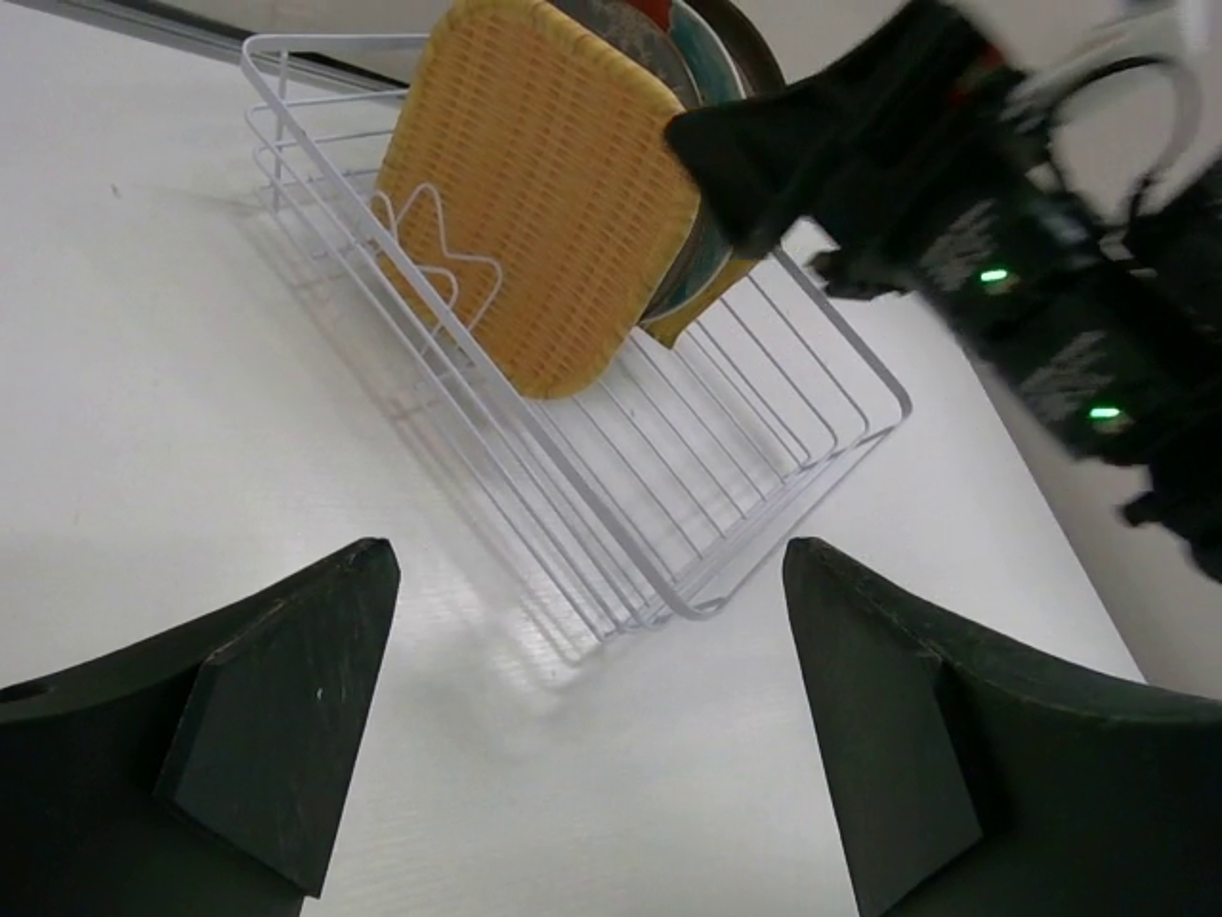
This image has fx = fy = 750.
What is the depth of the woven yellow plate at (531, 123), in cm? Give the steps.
True size ≈ 16.3 cm
Edges: (458, 288), (619, 54)
Size in the image = √((619 - 458)² + (288 - 54)²) = 284 px
Depth = focal length · true size / size in the image = 750 · 16.3 / 284 = 43.0 cm
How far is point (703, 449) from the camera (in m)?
0.577
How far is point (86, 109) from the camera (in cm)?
45.1
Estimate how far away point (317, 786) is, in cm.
11.1
